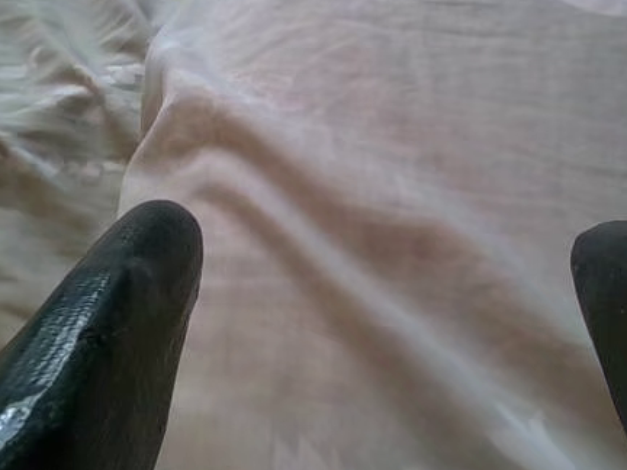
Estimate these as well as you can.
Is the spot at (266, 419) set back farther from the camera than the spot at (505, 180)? No
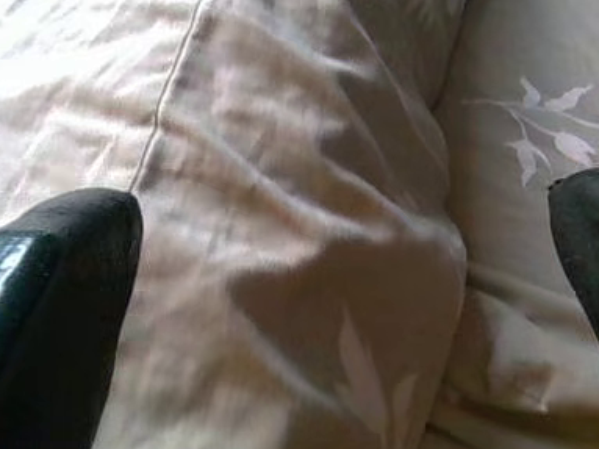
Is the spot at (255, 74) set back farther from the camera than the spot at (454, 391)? No
